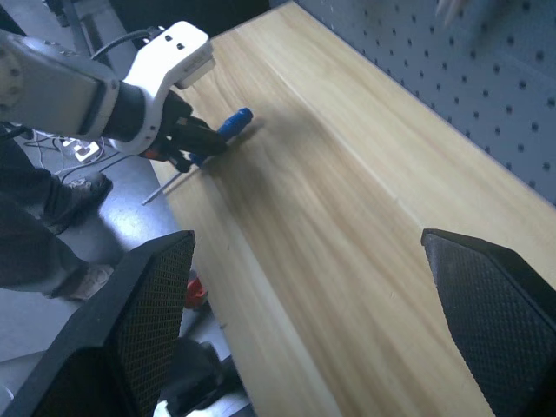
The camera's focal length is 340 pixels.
The depth of point column 447, row 220 is 0.302 m.
The range from the camera to point column 453, row 81 is 0.316 m.
Judging by eye, point column 316, row 181 is 0.352 m from the camera.
The 3D distance between point column 447, row 220 and point column 542, row 152 comes to 0.088 m.
From the lens, point column 323, row 376 is about 0.265 m away.
